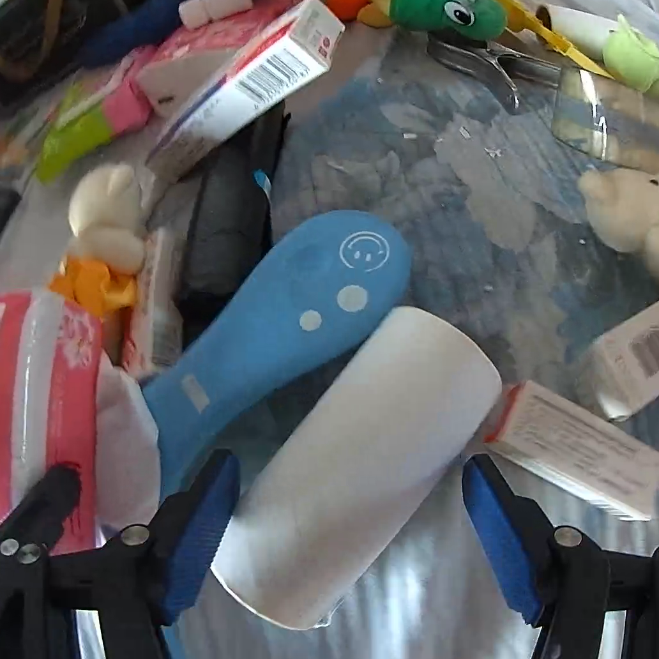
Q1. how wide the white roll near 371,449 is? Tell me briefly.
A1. I'd estimate 0.043 meters.

